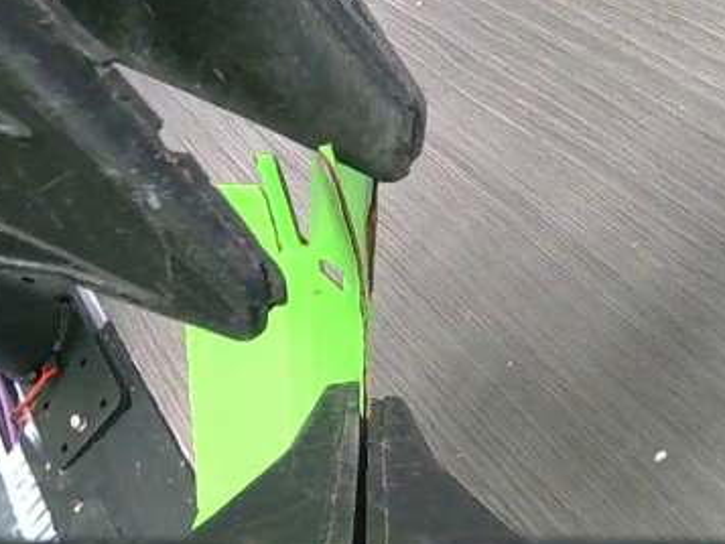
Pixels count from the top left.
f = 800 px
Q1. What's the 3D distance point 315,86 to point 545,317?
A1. 26.4 centimeters.

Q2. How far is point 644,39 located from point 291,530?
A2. 37.3 centimeters.

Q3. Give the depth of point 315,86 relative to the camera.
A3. 12.5 centimeters.

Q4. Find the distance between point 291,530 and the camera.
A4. 8.0 centimeters.

